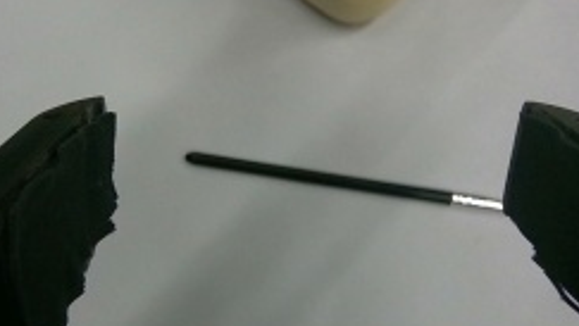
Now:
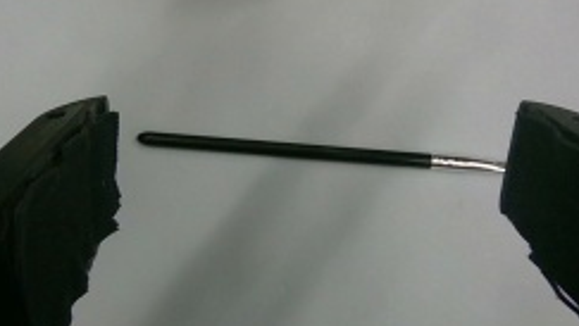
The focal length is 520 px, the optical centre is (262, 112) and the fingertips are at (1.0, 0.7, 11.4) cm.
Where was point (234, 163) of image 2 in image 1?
[265, 185]
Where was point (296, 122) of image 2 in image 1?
[324, 154]
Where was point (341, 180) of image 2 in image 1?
[363, 208]
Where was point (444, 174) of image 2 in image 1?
[464, 212]
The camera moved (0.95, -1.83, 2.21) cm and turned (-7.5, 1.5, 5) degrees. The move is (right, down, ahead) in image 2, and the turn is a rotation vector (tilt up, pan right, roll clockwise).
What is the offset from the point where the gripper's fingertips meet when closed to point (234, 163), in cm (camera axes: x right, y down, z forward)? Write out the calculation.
Match in image 1: (265, 185)
Lens distortion: small
Corrected for the turn = (265, 185) rotated by (7.5, -1.5, -5) degrees = (255, 117)
Parallax in y = 117 - 163 = -46 px
Pixels from centre = 117 - 112 = 5 px
Depth = (focal length × move down - pixels from centre × move ahead) / parallax = (520 × (-1.83) - 5 × 2.21) / (-46) = (-951.6 - 11.05) / (-46) = -962.65 / (-46) = 20.9 cm
Right of the camera = (x - centre x) × depth / focal length = (234 - 262) × 20.9 / 520 = -1.1 cm
Down from the camera = (y - centre y) × depth / focal length = (163 - 112) × 20.9 / 520 = 2.0 cm
Offset = (right, down, depth) - fingertips = (-1.1, 2.0, 20.9) - (1.0, 0.7, 11.4) = (-2.1, 1.3, 9.5) cm
Between the fingers? no
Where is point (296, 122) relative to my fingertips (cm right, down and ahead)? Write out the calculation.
Match in image 1: (324, 154)
Lens distortion: small
Corrected for the turn = (324, 154) rotated by (7.5, -1.5, -5) degrees = (311, 81)
Parallax in y = 81 - 122 = -41 px
Pixels from centre = 81 - 112 = -31 px
Depth = (focal length × move down - pixels from centre × move ahead) / parallax = (520 × (-1.83) - (-31) × 2.21) / (-41) = (-951.6 - (-68.51)) / (-41) = -883.09 / (-41) = 21.5 cm
Right of the camera = (x - centre x) × depth / focal length = (296 - 262) × 21.5 / 520 = 1.4 cm
Down from the camera = (y - centre y) × depth / focal length = (122 - 112) × 21.5 / 520 = 0.4 cm
Offset = (right, down, depth) - fingertips = (1.4, 0.4, 21.5) - (1.0, 0.7, 11.4) = (0.4, -0.3, 10.1) cm
Between the fingers? no
